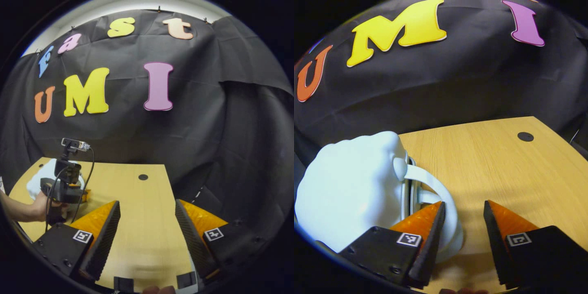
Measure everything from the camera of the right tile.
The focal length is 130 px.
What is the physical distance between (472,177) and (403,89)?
1.112ft

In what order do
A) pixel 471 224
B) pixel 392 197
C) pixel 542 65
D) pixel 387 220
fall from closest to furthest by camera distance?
pixel 387 220 < pixel 392 197 < pixel 471 224 < pixel 542 65

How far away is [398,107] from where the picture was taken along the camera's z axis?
391 mm

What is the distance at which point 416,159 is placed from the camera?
347mm

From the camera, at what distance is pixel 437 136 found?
0.418 metres

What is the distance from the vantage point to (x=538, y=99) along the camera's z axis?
360mm

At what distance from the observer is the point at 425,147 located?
0.384 m

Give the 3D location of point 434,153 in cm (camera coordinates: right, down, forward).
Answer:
(-1.7, 2.0, 35.4)

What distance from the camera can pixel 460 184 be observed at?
258mm

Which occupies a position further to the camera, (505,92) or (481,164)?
(505,92)

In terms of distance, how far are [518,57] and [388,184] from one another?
1.639ft

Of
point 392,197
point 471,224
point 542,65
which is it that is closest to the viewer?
point 392,197

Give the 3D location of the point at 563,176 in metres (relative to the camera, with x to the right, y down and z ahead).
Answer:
(0.279, 0.081, 0.192)

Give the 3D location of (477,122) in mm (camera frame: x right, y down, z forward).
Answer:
(128, -101, 446)

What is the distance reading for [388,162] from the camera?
0.160m

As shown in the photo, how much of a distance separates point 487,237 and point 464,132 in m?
0.343

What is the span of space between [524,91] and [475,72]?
0.199 meters

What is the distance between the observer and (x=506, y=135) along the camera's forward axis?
35.6cm

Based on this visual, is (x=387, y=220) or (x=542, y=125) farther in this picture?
(x=542, y=125)

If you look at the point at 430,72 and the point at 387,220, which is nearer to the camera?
the point at 387,220

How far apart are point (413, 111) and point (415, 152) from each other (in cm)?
15.3

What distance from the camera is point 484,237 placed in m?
0.155

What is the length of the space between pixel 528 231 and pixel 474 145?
0.304 metres
